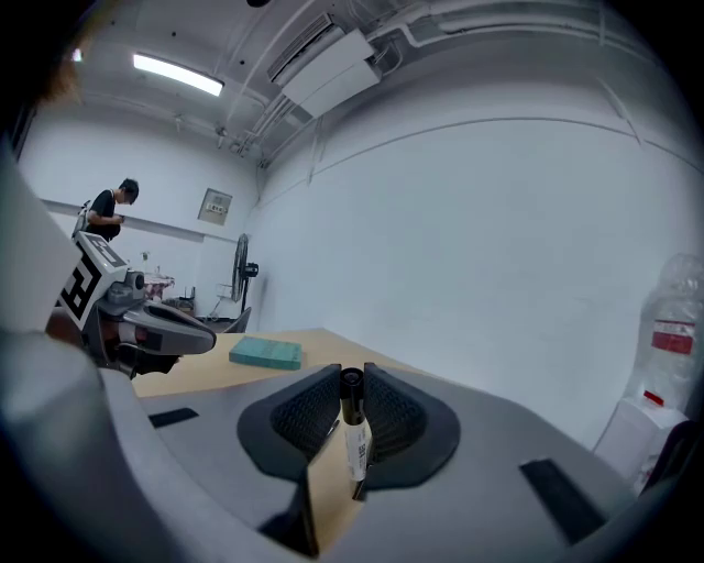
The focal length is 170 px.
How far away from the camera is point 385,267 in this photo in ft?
2.861

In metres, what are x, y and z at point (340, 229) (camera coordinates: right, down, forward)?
(-0.092, -0.367, 1.130)

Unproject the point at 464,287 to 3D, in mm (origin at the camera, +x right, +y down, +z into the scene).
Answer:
(463, 24, 619)

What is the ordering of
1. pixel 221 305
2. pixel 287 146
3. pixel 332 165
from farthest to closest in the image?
pixel 221 305, pixel 287 146, pixel 332 165

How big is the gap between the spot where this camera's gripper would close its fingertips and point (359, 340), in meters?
0.859

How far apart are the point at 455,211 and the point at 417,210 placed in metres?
0.194

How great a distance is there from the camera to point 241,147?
202.5cm

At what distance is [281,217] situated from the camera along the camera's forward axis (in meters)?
1.810

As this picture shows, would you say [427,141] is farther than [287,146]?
No

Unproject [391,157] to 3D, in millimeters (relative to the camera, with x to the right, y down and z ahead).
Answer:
(245, -813, 930)

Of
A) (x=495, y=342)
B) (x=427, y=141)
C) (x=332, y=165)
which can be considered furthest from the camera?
(x=332, y=165)

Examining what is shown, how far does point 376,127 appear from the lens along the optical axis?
1.052m

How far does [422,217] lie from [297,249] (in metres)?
1.099

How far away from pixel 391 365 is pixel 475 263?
0.575m

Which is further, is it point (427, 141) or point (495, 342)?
point (427, 141)

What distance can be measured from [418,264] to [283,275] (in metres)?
1.278

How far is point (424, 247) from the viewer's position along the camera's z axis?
0.750 m

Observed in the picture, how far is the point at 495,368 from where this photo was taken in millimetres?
490

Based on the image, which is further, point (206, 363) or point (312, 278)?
point (312, 278)

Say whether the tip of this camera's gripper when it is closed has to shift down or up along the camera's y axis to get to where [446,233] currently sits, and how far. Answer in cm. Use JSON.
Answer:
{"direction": "up", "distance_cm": 27.3}

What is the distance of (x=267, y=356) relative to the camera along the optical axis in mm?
509

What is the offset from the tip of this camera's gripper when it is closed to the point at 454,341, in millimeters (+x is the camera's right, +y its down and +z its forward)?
(431, 197, 507)

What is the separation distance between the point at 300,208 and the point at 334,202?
20.44 inches

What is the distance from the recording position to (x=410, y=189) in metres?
0.823

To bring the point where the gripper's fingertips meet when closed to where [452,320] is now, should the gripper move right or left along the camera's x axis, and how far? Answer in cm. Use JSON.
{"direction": "right", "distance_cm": 42.4}

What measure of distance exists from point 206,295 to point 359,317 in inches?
109.89

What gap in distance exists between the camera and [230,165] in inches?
83.81
